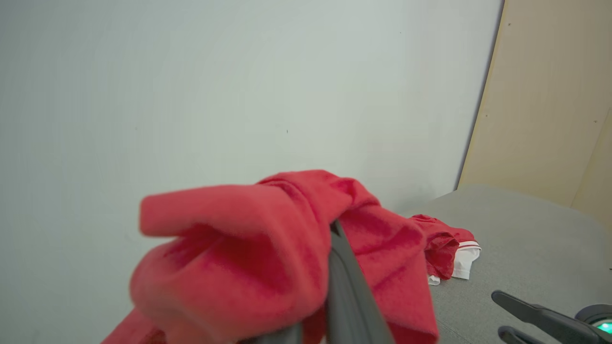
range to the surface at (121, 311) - 0.53 m
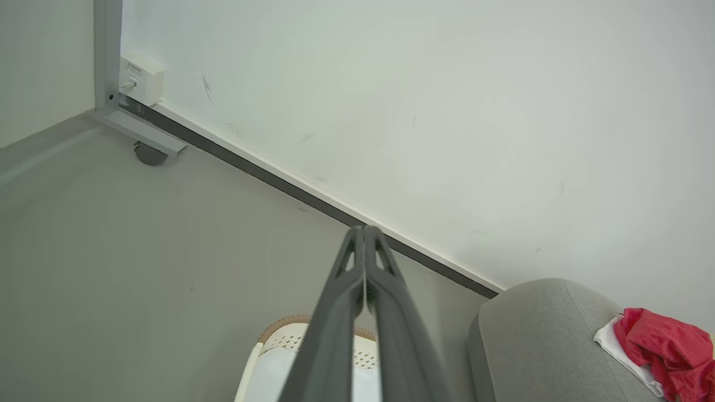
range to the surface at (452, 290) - 0.90 m
